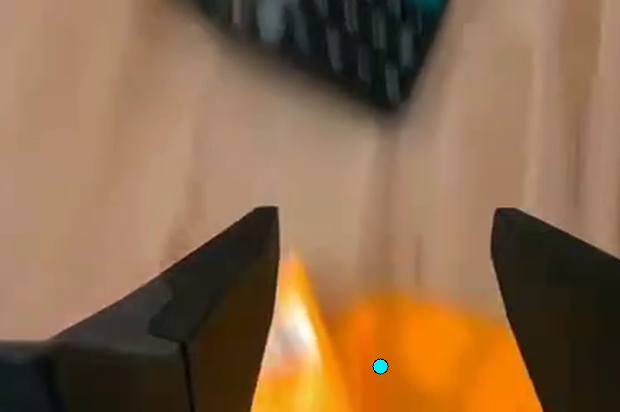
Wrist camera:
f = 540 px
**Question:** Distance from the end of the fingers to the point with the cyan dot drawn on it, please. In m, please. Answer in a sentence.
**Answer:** The gap is 0.152 metres.

